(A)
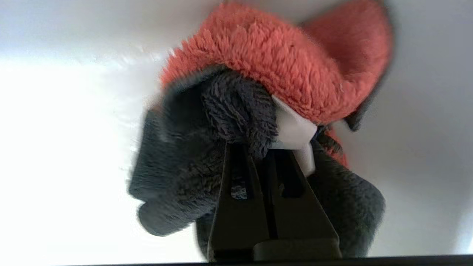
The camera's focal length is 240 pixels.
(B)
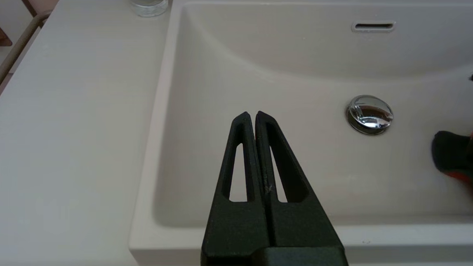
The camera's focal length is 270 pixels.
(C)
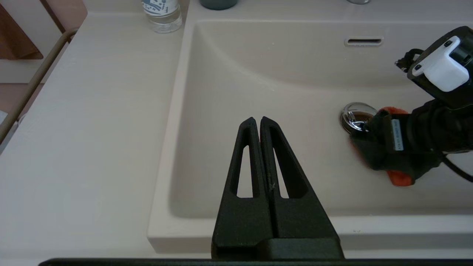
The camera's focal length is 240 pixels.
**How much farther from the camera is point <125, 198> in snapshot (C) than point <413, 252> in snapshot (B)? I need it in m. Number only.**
0.095

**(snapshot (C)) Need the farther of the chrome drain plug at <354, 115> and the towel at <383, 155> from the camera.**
chrome drain plug

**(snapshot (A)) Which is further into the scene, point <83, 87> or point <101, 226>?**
point <101, 226>

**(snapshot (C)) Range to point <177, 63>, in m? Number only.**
0.438

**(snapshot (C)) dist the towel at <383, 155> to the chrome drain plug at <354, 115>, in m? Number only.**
0.102

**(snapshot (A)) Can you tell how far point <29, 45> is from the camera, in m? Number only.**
0.141

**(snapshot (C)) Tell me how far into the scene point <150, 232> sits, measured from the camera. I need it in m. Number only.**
0.212

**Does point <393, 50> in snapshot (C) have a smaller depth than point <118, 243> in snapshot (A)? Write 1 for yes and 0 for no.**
0

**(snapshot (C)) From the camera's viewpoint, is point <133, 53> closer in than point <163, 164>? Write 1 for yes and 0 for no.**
0

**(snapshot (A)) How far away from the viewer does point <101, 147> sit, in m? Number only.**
0.176

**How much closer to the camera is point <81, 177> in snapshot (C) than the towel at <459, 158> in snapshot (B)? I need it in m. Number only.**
0.053

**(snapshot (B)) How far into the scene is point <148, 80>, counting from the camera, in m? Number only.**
0.402

